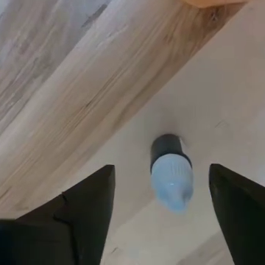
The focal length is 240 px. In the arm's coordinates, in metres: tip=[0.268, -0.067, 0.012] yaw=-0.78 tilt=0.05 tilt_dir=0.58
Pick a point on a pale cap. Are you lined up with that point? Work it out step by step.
Pale cap: pixel (171, 175)
Spot straight below the gripper: (164, 176)
Error right in the image ≈ 0.001 m
Error up in the image ≈ 0.006 m
Image right, in the arm's axes = (cos(yaw), sin(yaw)) = (cos(-0.78), sin(-0.78)) = (0.711, -0.703)
Image up, in the arm's axes = (-sin(yaw), cos(yaw)) = (0.703, 0.711)
Move = error right × image right + error up × image up = 0.001 × (0.711, -0.703) + 0.006 × (0.703, 0.711) = (0.005, 0.004) m
Goal = tip + move = (0.268, -0.067) + (0.005, 0.004) = (0.273, -0.063) m
Length of the move = √(0.005² + 0.004²) = 0.006 m
Lined up (within 0.02 m)? 0.006 < 0.02, so yes
